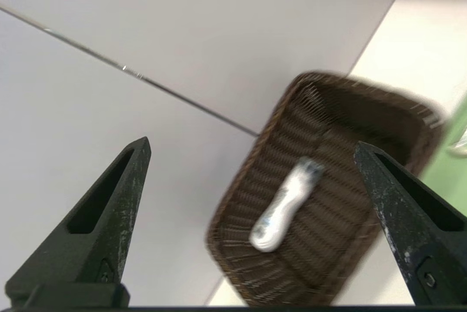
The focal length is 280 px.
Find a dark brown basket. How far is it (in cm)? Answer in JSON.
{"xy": [334, 112], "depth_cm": 41.1}
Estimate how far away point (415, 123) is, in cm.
28.4
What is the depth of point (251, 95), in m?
0.371
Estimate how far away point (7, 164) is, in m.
0.263
